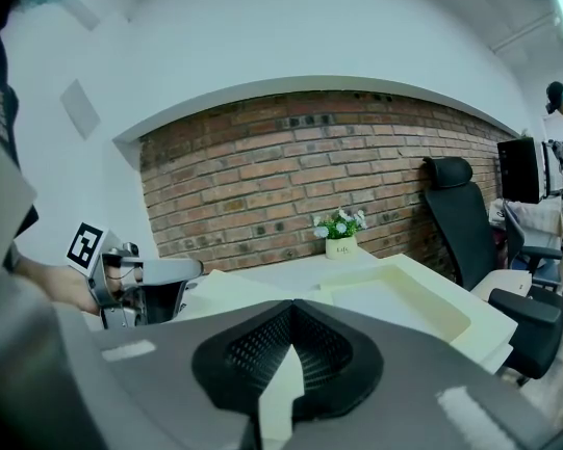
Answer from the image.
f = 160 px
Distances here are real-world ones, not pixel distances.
Prompt: Give an estimate of the distance between the spot at pixel (310, 130) and the spot at pixel (311, 157). No need to be exact. Answer in a sentence.
Response: Going straight from the spot at pixel (310, 130) to the spot at pixel (311, 157) covers 0.12 m.

Prompt: Depth estimate for the spot at pixel (267, 362), please. No need to be exact. Answer in a sentence.
Response: The distance from the camera to the spot at pixel (267, 362) is 0.08 m.

Prompt: how far between the spot at pixel (315, 229) and the spot at pixel (186, 180)
No need to be exact. Answer in a sentence.
Response: Going straight from the spot at pixel (315, 229) to the spot at pixel (186, 180) covers 0.57 m.

Prompt: Where along the depth axis is the spot at pixel (311, 157), counting from the camera? No need to be exact. Answer in a sentence.
Response: The camera is separated from the spot at pixel (311, 157) by 0.60 m.

Prompt: Tell me if the spot at pixel (315, 229) is beyond 1 m from the camera. Write 1 for yes and 0 for no.
Response: 0

